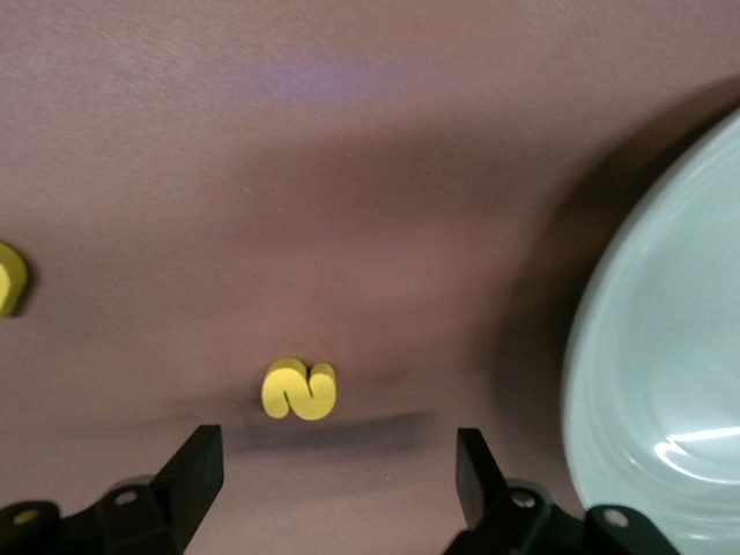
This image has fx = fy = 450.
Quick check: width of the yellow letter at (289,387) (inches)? 1.0
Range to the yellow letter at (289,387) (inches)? 5.9
